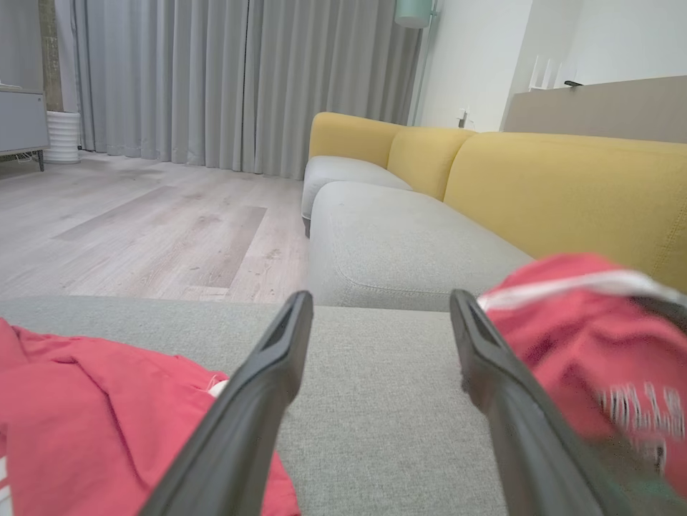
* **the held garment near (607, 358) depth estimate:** 19 centimetres
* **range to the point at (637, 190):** 65 centimetres
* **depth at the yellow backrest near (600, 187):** 75 centimetres
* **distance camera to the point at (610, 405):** 18 centimetres
